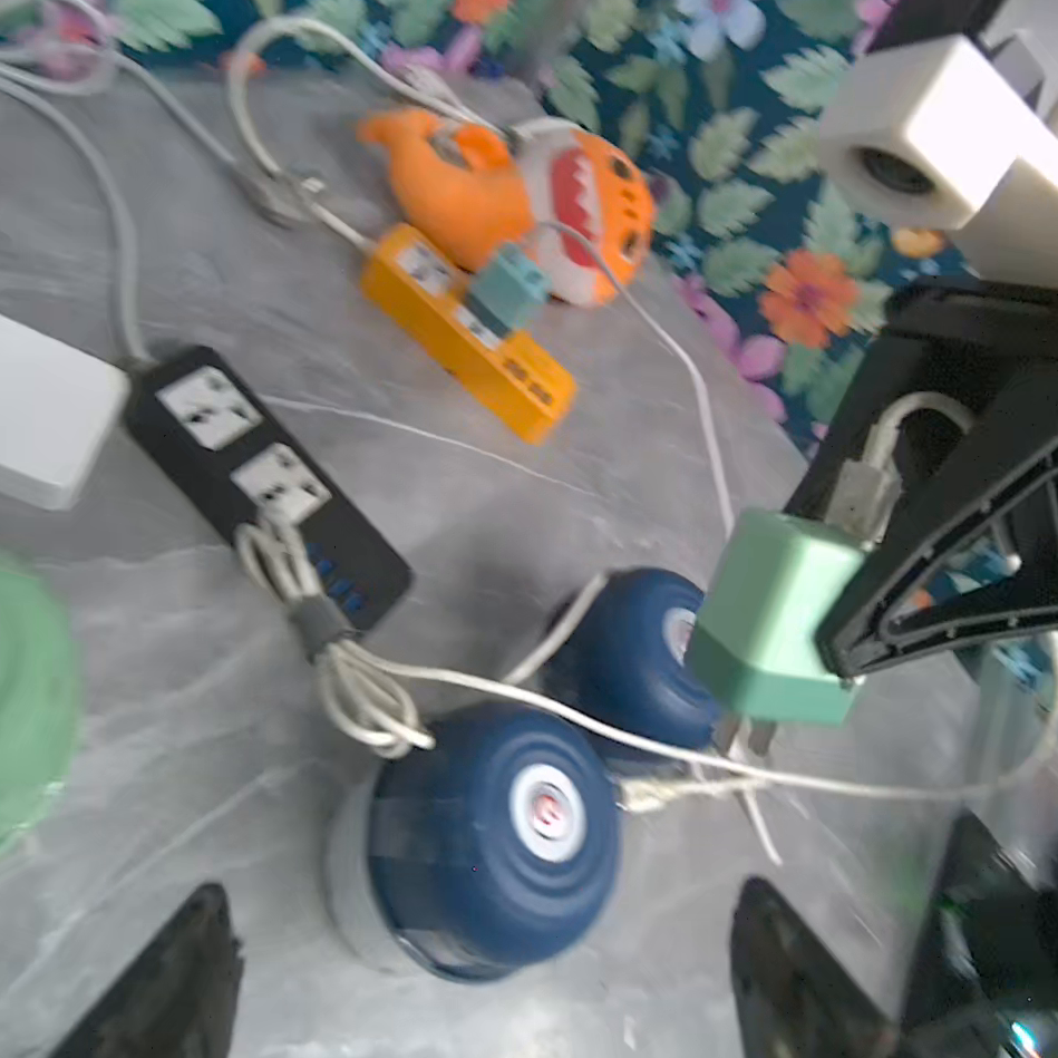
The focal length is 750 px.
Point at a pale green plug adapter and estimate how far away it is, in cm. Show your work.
Position in the image: (777, 632)
Edge pixels: (760, 719), (809, 522)
Apparent size = √((809 - 760)² + (719 - 522)²) = 203 px
Physical size ≈ 4.4 cm
Depth = focal length × physical size / apparent size = 750 × 4.4 / 203 = 16.3 cm
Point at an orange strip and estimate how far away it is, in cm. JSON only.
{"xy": [465, 348], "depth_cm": 49.6}
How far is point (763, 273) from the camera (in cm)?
74.7
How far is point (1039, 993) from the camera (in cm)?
43.5
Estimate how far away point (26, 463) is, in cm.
31.5
